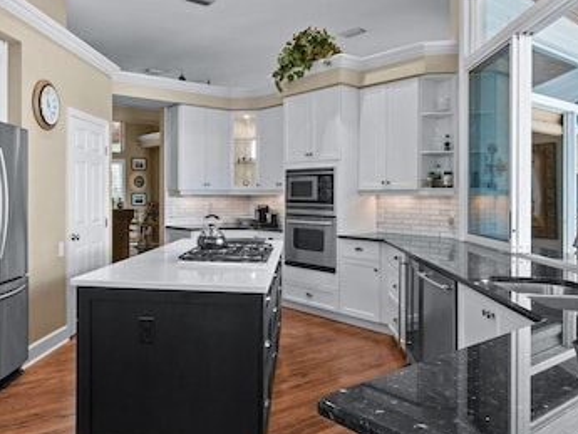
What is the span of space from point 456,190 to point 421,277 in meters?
1.32

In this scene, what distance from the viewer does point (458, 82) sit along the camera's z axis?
454 centimetres

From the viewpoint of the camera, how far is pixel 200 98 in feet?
20.7

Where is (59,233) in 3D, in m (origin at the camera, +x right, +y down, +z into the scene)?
(-1.96, 0.15, 4.05)

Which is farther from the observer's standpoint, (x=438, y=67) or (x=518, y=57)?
(x=438, y=67)

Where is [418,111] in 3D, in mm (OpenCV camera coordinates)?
(1152, -978, 4822)

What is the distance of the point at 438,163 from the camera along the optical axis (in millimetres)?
4891

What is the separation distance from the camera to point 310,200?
211 inches

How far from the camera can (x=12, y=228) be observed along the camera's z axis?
314cm

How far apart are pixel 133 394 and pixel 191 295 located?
0.54 meters

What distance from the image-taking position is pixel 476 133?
13.6 ft

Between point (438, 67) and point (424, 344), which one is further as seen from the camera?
point (438, 67)

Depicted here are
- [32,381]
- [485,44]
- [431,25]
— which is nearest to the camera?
[32,381]

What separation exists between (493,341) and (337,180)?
389 centimetres

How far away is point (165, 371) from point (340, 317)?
3.17 meters

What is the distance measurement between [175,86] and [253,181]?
1589 millimetres

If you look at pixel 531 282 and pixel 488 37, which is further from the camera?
pixel 488 37

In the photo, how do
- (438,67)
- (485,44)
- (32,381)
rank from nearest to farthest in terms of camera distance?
(32,381)
(485,44)
(438,67)

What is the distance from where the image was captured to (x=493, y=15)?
3.92 m

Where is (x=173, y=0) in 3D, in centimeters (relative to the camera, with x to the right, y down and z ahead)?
(-113, -210, 468)

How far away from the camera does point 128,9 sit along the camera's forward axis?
4829 mm

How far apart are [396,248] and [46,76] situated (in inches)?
125

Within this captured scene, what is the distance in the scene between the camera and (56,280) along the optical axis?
4.04 meters
